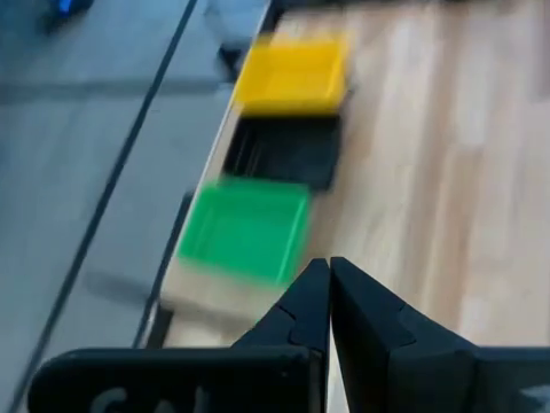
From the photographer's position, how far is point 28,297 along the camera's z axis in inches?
77.36

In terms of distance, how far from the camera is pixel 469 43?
1.861 ft

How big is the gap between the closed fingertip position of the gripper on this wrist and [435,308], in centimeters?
39.2

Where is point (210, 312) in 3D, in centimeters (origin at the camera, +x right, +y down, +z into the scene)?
(-8.9, 14.6, 51.3)

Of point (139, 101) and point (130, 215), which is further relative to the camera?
point (139, 101)

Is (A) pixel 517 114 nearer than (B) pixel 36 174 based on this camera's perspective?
Yes

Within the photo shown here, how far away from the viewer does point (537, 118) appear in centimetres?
47.8

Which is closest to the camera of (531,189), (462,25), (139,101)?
(531,189)

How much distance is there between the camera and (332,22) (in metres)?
0.707

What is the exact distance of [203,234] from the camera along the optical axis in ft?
1.679

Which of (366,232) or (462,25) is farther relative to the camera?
(462,25)

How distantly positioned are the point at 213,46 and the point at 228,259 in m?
2.005

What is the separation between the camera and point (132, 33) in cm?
265.4

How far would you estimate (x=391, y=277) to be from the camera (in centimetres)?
47.7

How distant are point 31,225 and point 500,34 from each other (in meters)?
2.430

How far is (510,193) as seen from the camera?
45.6 centimetres

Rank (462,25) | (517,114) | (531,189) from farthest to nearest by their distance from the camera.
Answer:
(462,25), (517,114), (531,189)

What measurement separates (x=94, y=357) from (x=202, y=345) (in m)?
0.550

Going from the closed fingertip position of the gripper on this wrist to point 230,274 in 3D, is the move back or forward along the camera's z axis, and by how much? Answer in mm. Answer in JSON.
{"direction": "forward", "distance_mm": 383}

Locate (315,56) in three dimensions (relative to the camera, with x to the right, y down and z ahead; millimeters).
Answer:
(60, -221, 548)

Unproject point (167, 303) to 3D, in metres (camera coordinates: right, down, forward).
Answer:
(-0.156, 0.142, 0.549)

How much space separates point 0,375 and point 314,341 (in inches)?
92.30

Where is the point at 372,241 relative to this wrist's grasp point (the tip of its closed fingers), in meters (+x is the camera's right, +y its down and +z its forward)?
(0.120, 0.028, 0.397)

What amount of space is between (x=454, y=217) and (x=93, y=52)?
9.781ft

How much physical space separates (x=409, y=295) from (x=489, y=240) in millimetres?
120

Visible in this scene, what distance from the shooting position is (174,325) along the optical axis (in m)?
0.577

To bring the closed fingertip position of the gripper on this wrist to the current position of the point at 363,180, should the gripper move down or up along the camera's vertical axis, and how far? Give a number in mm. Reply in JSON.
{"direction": "up", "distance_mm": 58}
